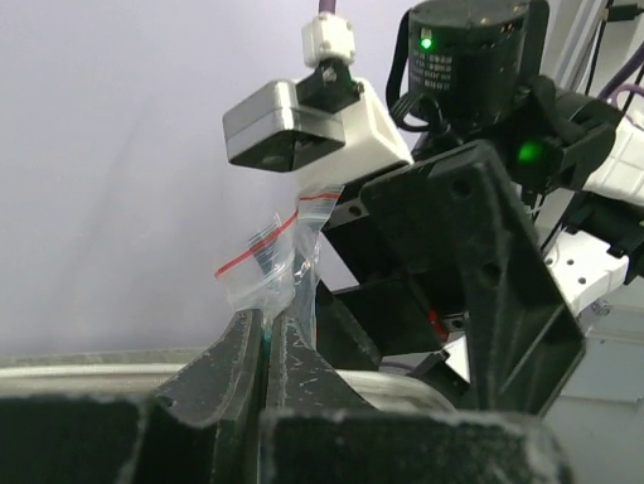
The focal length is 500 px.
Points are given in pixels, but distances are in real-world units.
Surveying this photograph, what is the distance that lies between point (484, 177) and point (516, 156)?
128mm

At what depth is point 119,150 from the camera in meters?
0.540

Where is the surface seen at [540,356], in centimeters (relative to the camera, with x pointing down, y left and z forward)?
(4.5, -8.6, 19.9)

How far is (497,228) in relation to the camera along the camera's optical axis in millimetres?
179

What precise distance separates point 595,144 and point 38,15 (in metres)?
0.484

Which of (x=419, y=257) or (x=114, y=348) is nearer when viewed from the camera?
(x=419, y=257)

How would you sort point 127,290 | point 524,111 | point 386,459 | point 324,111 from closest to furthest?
point 386,459 < point 324,111 < point 524,111 < point 127,290

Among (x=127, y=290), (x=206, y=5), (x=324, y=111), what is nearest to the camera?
(x=324, y=111)

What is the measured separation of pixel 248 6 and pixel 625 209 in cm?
42.8

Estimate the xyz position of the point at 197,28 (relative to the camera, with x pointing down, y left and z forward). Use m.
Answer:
(-0.224, 0.131, 0.514)

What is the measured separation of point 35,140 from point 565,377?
1.723 ft

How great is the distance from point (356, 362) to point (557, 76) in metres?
0.613

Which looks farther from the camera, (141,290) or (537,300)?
(141,290)

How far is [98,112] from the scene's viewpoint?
0.514 metres

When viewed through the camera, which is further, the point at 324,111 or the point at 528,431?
the point at 324,111

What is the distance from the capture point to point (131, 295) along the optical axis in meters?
0.629

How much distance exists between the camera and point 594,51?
669 millimetres

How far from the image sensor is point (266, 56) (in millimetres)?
554

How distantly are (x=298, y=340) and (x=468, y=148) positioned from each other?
0.378 feet

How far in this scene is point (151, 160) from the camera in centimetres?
56.0

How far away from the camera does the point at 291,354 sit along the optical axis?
100 mm

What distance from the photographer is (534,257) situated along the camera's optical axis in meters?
0.190

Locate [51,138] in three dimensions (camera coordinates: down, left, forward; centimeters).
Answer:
(-11.1, 28.8, 50.8)
